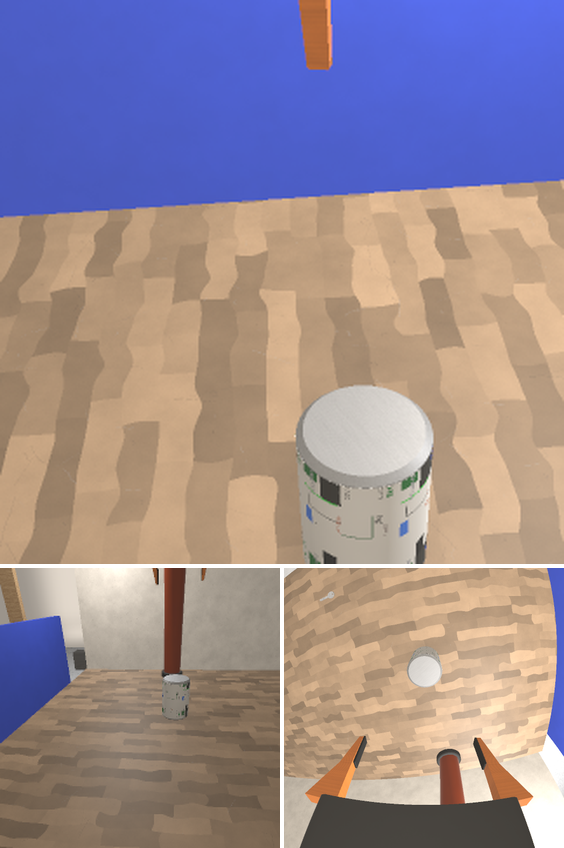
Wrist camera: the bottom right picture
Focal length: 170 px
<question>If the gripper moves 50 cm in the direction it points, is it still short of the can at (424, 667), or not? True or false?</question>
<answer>false</answer>
